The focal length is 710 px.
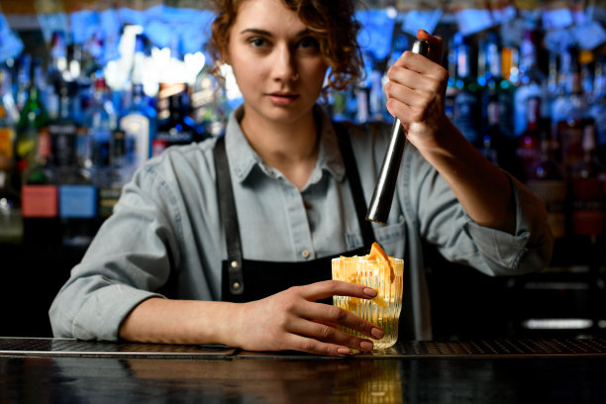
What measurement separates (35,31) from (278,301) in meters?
2.13

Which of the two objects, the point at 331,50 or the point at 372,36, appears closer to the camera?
the point at 331,50

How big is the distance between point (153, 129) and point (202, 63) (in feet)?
0.99

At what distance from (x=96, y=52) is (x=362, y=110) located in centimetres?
97

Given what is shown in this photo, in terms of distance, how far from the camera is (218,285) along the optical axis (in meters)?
1.48

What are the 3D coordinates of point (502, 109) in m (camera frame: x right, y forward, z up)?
(0.67, 2.38, 0.31)

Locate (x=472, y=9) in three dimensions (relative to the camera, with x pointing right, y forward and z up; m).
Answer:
(0.60, 2.53, 0.69)

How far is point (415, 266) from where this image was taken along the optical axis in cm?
156

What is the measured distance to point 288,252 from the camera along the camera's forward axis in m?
1.49

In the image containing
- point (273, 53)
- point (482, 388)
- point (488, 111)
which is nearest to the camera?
point (482, 388)

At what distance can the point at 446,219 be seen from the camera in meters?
1.51

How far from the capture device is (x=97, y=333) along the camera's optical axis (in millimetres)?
1183

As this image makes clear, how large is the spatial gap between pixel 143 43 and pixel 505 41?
4.13 feet

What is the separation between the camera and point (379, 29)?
2.47 metres

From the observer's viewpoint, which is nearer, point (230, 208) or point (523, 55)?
point (230, 208)

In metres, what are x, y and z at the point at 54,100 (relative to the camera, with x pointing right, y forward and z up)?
(-0.87, 2.49, 0.36)

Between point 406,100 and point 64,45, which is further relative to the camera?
point 64,45

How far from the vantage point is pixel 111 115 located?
2486mm

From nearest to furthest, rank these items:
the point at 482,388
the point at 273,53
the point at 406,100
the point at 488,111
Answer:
the point at 482,388 → the point at 406,100 → the point at 273,53 → the point at 488,111

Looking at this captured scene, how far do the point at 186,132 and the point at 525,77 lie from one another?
1.16 meters

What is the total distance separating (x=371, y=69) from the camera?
8.05 feet

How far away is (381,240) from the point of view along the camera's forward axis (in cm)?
154

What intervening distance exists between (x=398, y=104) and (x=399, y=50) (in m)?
1.51
